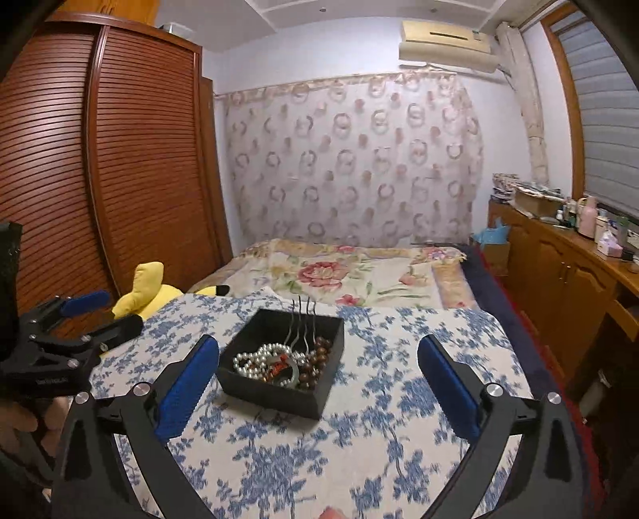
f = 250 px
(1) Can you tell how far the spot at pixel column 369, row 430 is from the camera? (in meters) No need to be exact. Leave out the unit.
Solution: 0.22
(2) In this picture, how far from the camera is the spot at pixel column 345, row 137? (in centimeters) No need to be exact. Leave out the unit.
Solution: 186
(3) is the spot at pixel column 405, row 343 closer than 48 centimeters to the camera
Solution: Yes.
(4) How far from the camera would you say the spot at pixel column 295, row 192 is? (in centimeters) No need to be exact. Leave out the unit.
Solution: 213
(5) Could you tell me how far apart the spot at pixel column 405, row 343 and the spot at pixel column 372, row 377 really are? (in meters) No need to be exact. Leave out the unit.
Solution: 0.08
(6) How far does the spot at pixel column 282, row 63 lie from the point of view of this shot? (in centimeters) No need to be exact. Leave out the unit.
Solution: 165
